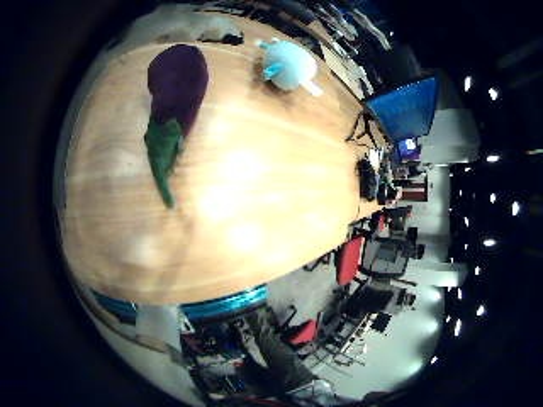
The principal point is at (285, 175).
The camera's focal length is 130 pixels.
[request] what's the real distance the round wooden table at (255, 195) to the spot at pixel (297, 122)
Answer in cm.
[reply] 19.1
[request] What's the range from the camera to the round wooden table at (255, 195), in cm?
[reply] 20.9
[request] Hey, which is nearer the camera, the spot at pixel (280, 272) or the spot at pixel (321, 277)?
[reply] spot at pixel (280, 272)
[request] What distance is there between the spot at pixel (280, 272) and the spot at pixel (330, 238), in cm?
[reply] 17.5
